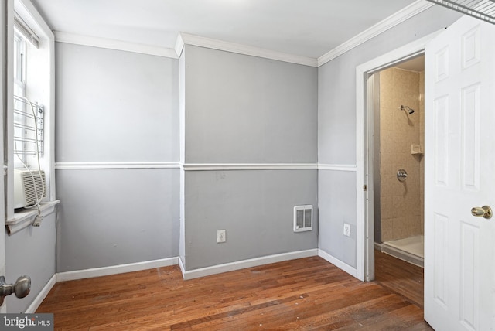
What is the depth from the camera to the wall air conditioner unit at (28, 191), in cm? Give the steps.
Edges: (24, 168), (24, 207)
Physical size across the line of sight ≈ 28.2 cm
Size in the image = 207 − 168 = 39 px
Focal length ≈ 260 px
Distance from the camera = focal length × physical size ÷ size in the image = 260 × 28.2 ÷ 39 = 188.0 cm
